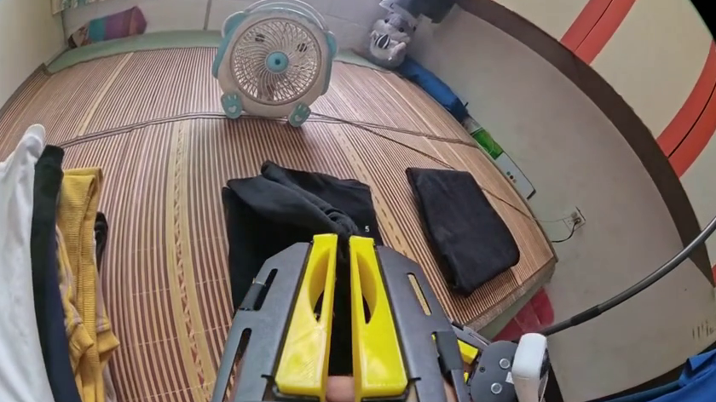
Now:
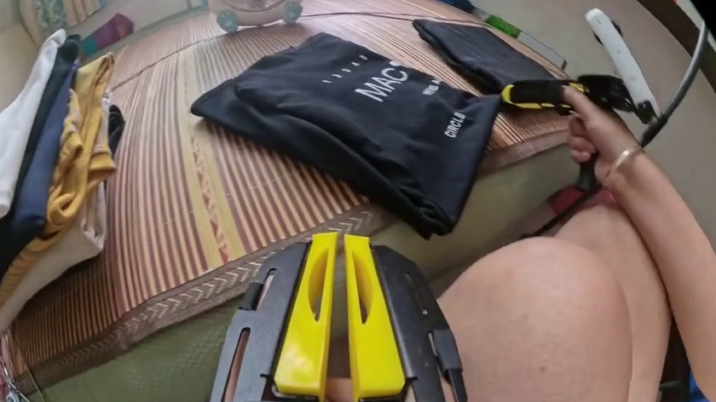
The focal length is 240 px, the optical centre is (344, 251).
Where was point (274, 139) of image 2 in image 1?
hidden
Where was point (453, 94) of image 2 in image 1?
hidden
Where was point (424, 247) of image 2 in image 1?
out of view
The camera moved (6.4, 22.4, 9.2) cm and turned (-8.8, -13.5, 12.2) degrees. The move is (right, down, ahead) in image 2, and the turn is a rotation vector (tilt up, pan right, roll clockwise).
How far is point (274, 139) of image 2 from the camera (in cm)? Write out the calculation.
In image 1: hidden, so can't triangulate
Depth ≈ 26.2 cm
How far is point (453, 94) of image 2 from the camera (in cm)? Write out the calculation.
In image 1: hidden, so can't triangulate
Depth ≈ 32.9 cm
